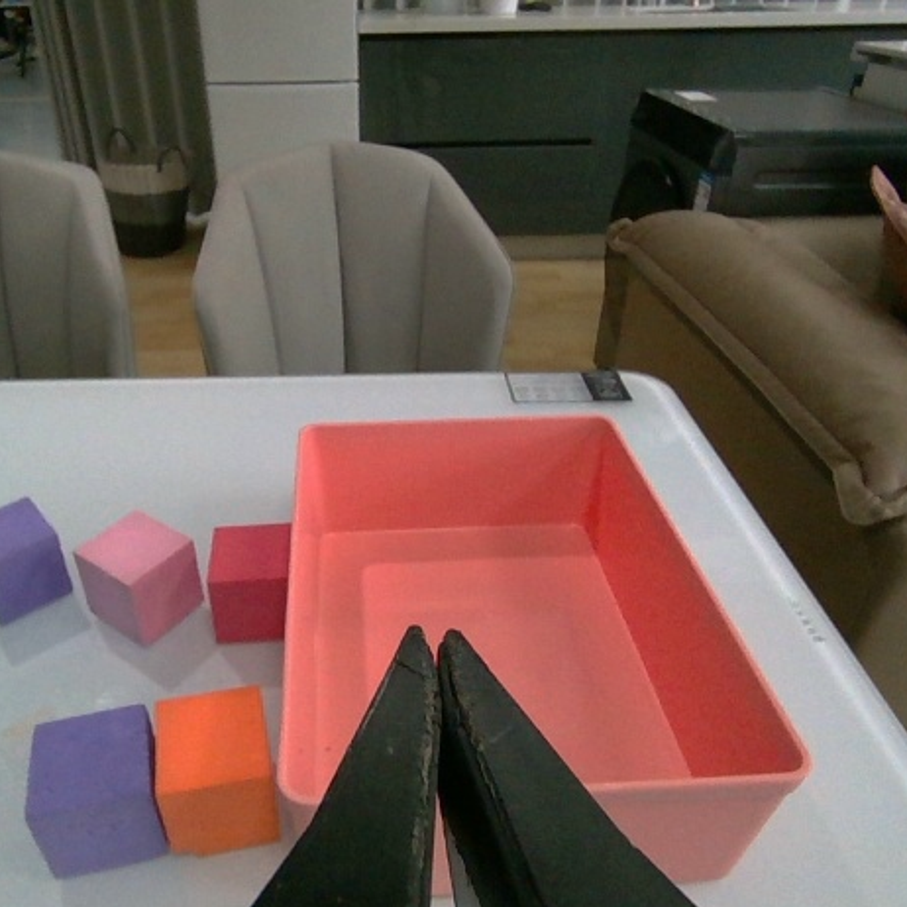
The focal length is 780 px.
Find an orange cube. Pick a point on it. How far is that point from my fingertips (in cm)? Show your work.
Where the fingertips would meet: pixel (431, 655), depth ≈ 10.0 cm
Orange cube: pixel (214, 764), depth ≈ 39.3 cm
Ahead = object depth − fingertip depth = 39.3 − 10.0 = 29.3 cm
Right of the fingertips ≈ -8.6 cm
Down from the fingertips ≈ 12.1 cm
Distance = √(ahead² + right² + down²) = √(29.3² + (-8.6)² + 12.1²) = 32.8 cm
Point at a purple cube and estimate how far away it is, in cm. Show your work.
Location: (91, 813)
Opposite edges: (78, 717), (105, 868)
Span in pixels = √((105 − 78)² + (868 − 717)²) = 153 px
Physical span ≈ 8.0 cm
Distance from the camera = focal length × physical span / span in pixels = 780 × 8.0 / 153 = 40.8 cm
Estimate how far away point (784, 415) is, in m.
1.062
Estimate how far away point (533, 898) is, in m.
0.061
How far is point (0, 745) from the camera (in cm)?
48.0
